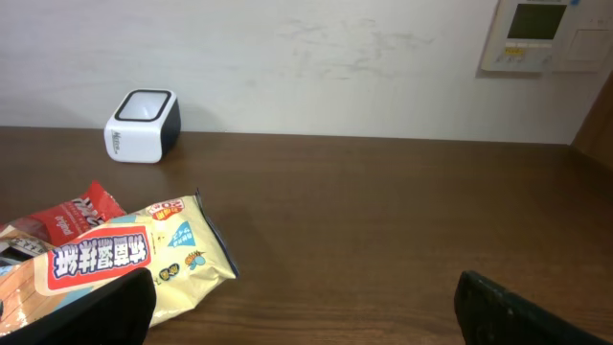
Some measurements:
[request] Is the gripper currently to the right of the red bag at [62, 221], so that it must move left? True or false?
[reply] true
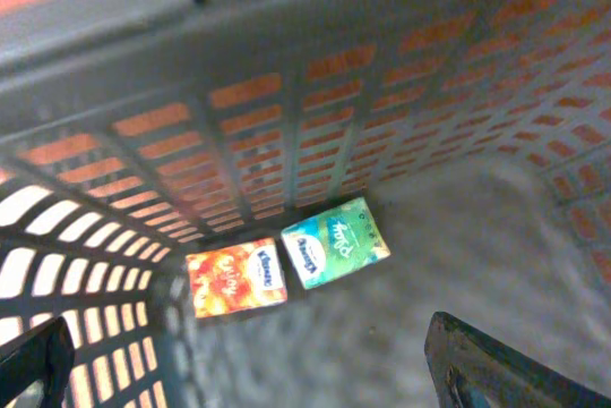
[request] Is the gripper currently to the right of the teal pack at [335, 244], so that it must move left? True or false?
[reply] false
